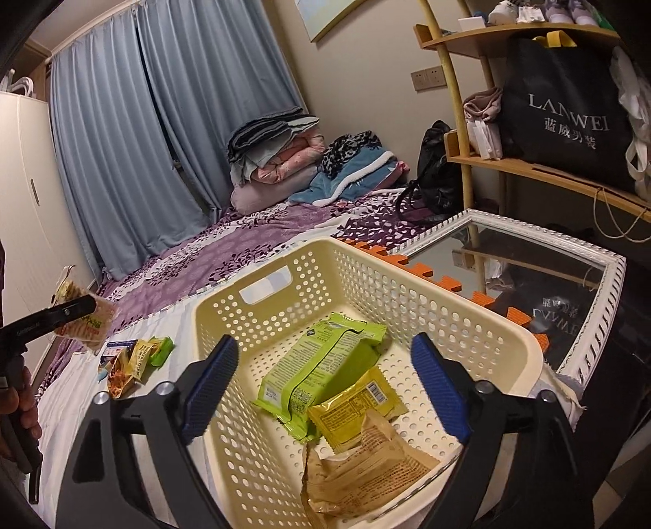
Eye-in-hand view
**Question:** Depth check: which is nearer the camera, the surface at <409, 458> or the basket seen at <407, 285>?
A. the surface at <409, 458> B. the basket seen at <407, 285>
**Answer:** A

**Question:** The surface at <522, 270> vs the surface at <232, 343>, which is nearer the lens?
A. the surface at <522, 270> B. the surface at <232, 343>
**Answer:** B

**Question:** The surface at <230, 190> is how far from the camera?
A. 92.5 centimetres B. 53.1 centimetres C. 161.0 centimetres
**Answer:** C

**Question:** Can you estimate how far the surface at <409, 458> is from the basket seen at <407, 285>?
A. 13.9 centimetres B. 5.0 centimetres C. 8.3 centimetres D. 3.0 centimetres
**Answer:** A

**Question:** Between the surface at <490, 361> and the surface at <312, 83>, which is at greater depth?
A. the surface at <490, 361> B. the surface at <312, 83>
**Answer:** B

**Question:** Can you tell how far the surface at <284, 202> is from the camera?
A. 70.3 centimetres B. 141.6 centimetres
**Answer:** B

